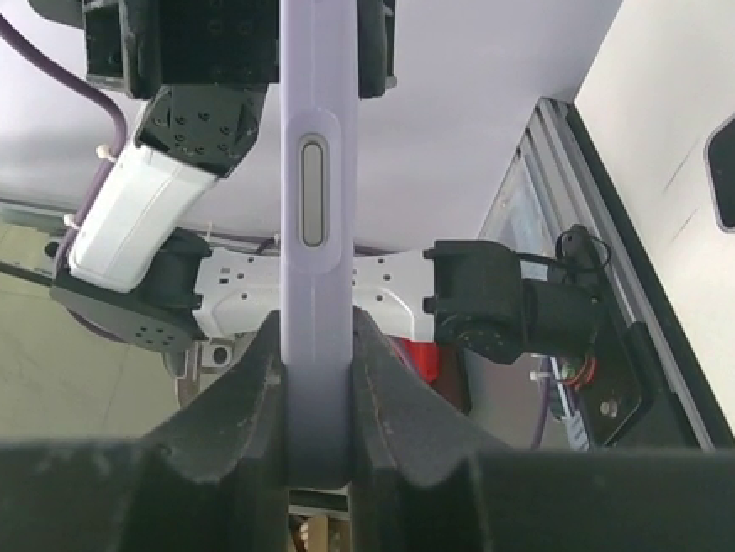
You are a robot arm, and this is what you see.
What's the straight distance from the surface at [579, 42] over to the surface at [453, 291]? 38.0 centimeters
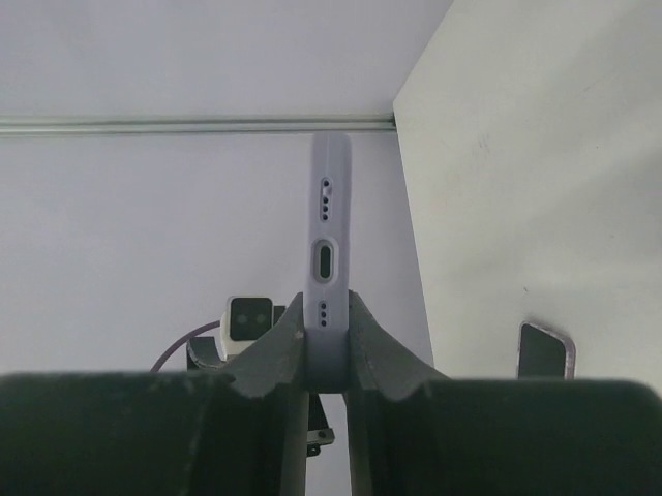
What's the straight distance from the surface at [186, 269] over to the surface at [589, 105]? 67.1 centimeters
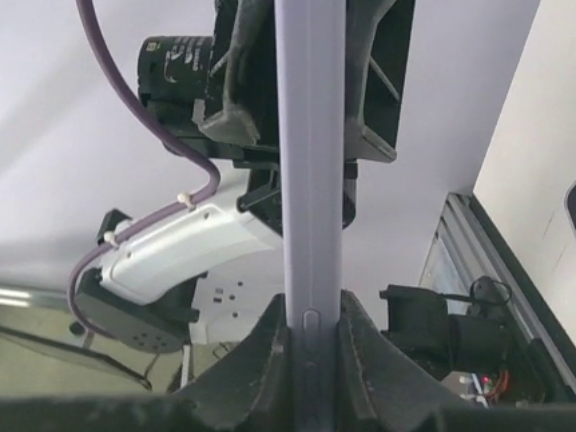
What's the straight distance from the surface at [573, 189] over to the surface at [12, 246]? 83.6 centimeters
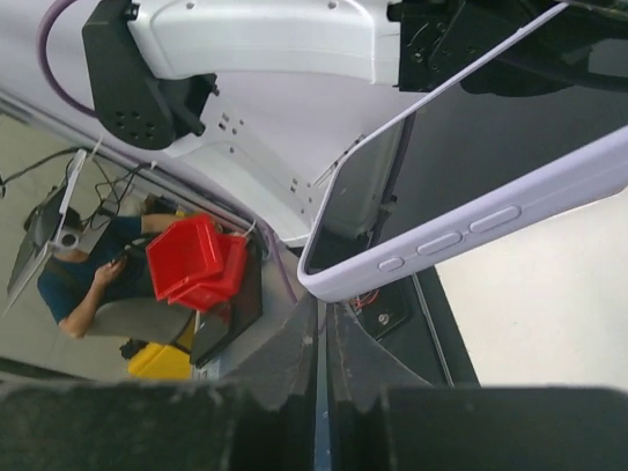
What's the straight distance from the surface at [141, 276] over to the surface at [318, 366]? 172.9 centimeters
